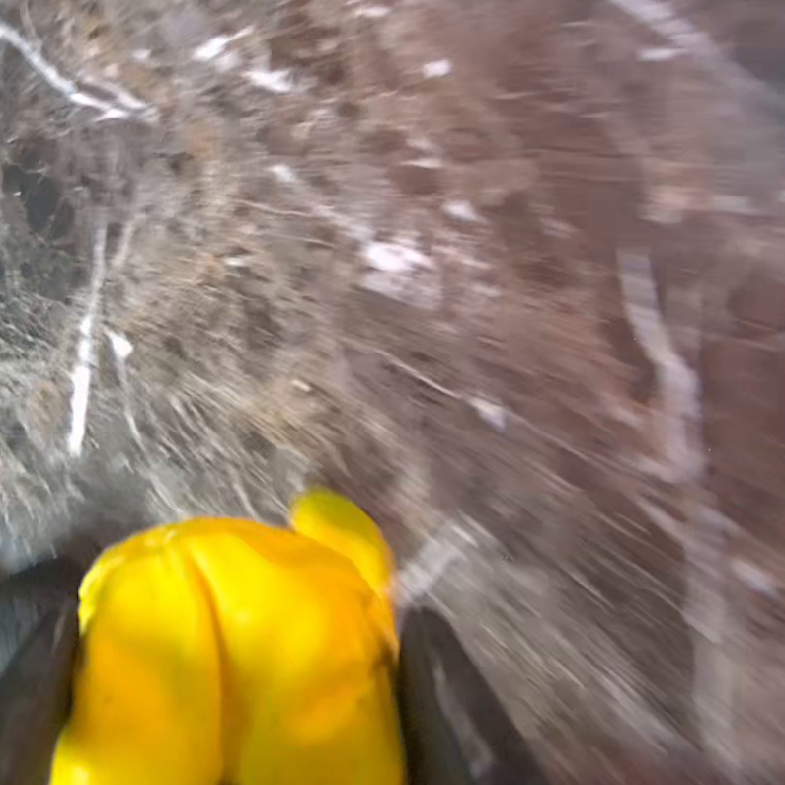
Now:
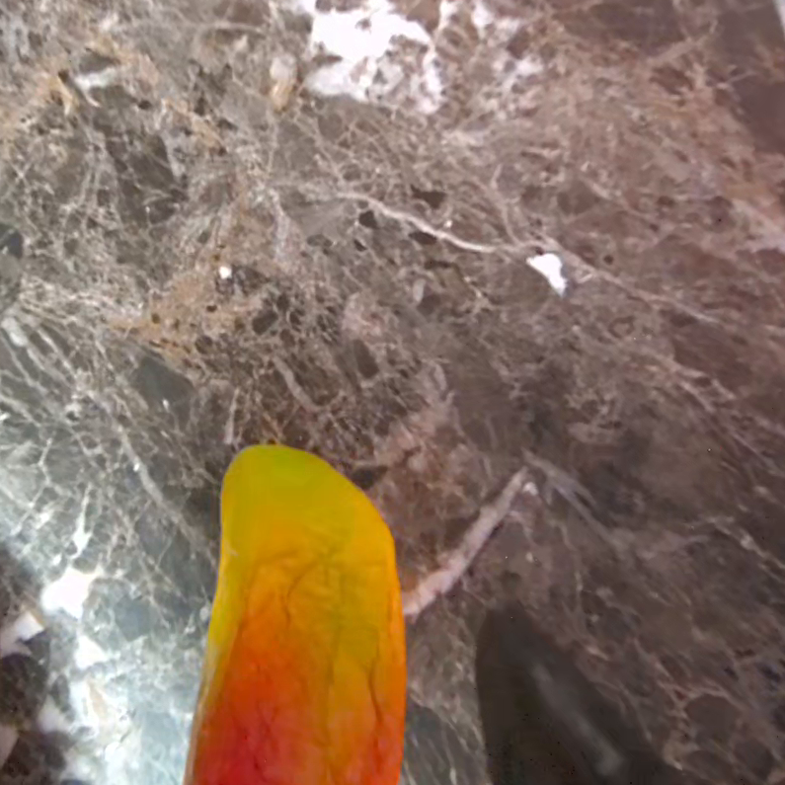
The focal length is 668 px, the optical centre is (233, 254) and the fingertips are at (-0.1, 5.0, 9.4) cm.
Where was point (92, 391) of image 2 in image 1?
[218, 446]
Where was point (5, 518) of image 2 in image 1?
[162, 515]
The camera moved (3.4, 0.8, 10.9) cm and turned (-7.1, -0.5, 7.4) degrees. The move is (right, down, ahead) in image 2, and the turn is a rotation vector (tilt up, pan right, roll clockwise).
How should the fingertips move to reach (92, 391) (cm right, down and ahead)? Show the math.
In image 1: (218, 446)
Lens distortion: small
With the camera's turn undone = (218, 446) rotated by (7.1, 0.5, -7.4) degrees = (243, 359)
Shift in x = 243 - 92 = 151 px
Pixels from centre = 243 - 233 = 10 px
Depth = (focal length * move right - pixels from centre * move ahead) / shift = (668 * 3.4 - 10 * 10.9) / 151 = (2271.2 - 109) / 151 = 2162.2 / 151 = 14.3 cm
Right of the camera ≈ -3.0 cm
Down from the camera ≈ 2.7 cm
Offset = (right, down, depth) - fingertips = (-3.0, 2.7, 14.3) - (-0.1, 5.0, 9.4) = (-2.9, -2.3, 4.9) cm
Between the fingers? no
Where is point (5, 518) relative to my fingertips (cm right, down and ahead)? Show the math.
In image 1: (162, 515)
Lens distortion: small
With the camera's turn undone = (162, 515) rotated by (7.1, 0.5, -7.4) degrees = (198, 430)
Shift in x = 198 - 5 = 193 px
Pixels from centre = 198 - 233 = -35 px
Depth = (focal length * move right - pixels from centre * move ahead) / shift = (668 * 3.4 - (-35) * 10.9) / 193 = (2271.2 - (-381.5)) / 193 = 2652.7 / 193 = 13.7 cm
Right of the camera ≈ -4.7 cm
Down from the camera ≈ 5.1 cm
Offset = (right, down, depth) - fingertips = (-4.7, 5.1, 13.7) - (-0.1, 5.0, 9.4) = (-4.6, 0.1, 4.3) cm
Between the fingers? no
